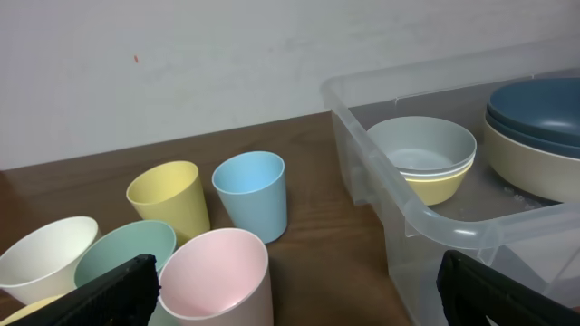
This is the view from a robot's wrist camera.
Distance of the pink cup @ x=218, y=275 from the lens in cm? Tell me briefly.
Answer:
The pink cup @ x=218, y=275 sits about 24.4cm away.
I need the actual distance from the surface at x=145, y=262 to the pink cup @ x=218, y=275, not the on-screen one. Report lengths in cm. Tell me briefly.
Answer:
Around 16.9cm.
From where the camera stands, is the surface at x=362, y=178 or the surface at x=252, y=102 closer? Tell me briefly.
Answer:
The surface at x=362, y=178 sits closer.
